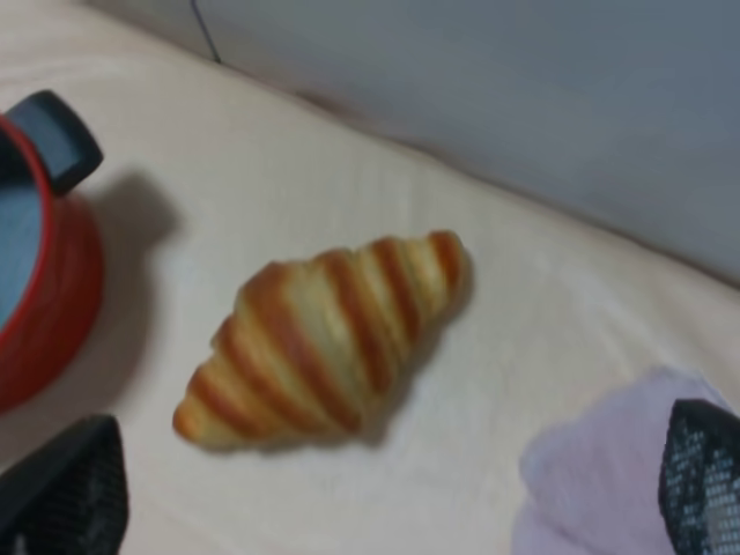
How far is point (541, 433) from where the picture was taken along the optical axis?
0.327 meters

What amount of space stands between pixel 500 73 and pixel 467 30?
0.081 feet

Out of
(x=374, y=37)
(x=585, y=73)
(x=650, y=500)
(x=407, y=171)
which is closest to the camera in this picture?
(x=650, y=500)

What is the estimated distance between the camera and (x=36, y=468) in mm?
90

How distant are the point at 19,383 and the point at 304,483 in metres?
0.136

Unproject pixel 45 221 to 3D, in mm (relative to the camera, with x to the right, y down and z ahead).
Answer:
(-134, -23, 291)

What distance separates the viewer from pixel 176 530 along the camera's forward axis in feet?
1.051

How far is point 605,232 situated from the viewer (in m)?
0.357

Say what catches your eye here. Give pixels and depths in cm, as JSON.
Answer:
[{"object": "croissant", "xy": [330, 342], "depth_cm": 29.3}]

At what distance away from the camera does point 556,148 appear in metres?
0.331

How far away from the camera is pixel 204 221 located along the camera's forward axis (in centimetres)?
36.4

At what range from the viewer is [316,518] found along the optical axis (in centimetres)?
31.9

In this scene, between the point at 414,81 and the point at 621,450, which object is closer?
the point at 621,450

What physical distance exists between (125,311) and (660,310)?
26.1 cm

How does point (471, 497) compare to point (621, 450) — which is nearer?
point (621, 450)

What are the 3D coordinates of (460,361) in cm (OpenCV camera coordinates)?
(4.2, 4.0, 33.8)

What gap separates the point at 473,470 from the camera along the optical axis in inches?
12.72

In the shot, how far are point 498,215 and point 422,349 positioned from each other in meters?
0.080
